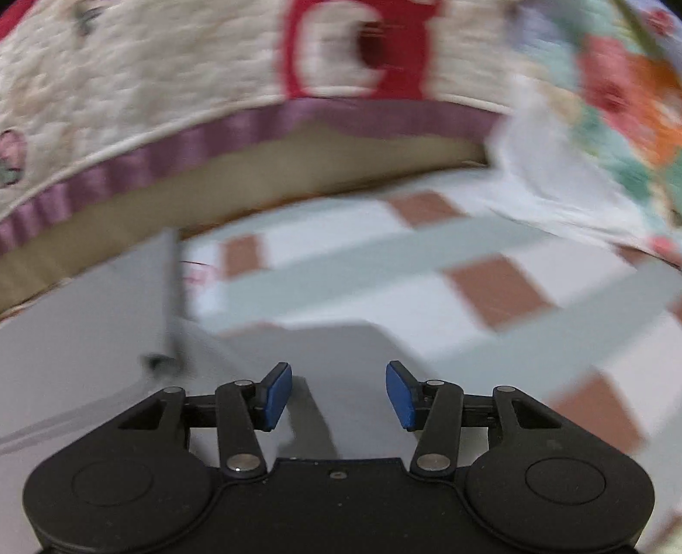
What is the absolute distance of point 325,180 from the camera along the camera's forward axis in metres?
0.350

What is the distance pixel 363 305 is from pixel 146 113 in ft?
0.892

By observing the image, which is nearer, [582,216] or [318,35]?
[318,35]

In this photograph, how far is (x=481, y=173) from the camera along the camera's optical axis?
1.284 ft

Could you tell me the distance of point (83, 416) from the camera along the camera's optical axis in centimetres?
18.1

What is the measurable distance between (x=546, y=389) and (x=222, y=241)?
0.331 metres

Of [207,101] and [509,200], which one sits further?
[509,200]

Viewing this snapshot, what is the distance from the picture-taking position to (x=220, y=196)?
32.8cm

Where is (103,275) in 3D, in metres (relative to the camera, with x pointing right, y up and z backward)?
(-0.290, 0.007, -0.318)

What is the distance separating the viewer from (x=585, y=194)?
29.5 centimetres

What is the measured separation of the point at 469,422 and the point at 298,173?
0.307 meters

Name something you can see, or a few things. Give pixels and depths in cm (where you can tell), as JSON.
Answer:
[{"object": "tan band", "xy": [255, 178]}, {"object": "white underside", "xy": [548, 170], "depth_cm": 30.4}, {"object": "grey garment", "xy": [83, 326], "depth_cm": 25.8}]

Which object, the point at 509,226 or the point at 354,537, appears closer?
the point at 354,537

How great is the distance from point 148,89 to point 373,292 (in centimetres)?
28.3

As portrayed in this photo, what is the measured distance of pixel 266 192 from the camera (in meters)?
0.342

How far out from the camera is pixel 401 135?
30.0 centimetres

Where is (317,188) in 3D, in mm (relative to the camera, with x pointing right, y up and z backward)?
(-27, 100, -355)

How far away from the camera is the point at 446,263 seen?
0.905 ft
